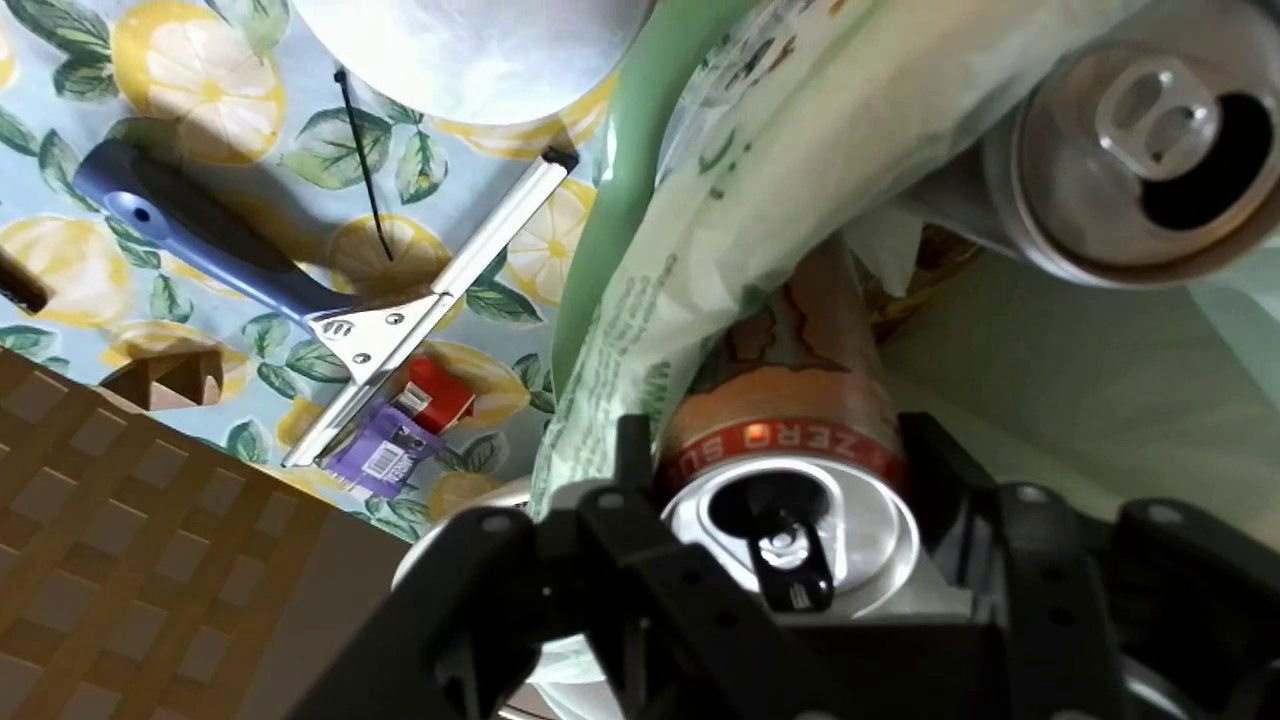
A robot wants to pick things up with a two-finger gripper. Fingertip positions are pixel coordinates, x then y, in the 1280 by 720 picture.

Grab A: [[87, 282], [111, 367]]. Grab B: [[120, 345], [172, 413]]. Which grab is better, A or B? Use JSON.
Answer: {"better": "B", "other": "finger_hits_object"}

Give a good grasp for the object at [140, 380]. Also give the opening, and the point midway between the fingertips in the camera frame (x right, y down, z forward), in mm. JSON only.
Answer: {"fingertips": [[164, 337], [179, 413]], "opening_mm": 66, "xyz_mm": [-290, 7, 451]}

